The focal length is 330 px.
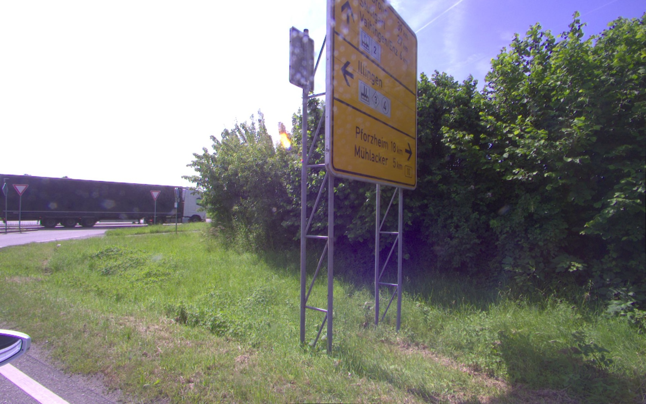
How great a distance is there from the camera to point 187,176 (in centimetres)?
1553

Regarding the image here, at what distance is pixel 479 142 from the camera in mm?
8220

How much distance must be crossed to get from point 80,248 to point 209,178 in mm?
5451

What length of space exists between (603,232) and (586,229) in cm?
63

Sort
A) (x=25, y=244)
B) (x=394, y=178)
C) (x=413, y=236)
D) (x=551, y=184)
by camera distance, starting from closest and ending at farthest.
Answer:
(x=394, y=178), (x=551, y=184), (x=413, y=236), (x=25, y=244)

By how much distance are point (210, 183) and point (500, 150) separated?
41.8ft

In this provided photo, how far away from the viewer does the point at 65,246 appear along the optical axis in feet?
45.3

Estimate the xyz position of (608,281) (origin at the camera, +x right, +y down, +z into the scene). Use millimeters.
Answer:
(4931, 1224, 5721)

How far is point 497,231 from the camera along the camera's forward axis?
6.85 metres

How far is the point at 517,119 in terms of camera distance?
7.05m

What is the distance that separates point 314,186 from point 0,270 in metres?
7.78

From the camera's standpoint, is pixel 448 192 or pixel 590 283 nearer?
pixel 590 283

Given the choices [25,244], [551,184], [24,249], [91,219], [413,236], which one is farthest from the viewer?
[91,219]

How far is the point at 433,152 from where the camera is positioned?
8474 millimetres

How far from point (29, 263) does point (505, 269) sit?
1361 cm

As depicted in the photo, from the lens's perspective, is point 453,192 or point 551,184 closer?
point 551,184

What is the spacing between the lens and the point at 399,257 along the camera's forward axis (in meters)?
8.02

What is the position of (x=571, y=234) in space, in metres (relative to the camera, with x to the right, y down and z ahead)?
(4.76, 0.48, 6.34)

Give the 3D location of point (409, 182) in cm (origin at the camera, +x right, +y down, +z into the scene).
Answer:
(144, -40, 547)

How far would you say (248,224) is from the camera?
13.1m

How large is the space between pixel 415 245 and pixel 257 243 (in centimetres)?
544

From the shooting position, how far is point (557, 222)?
6087 millimetres
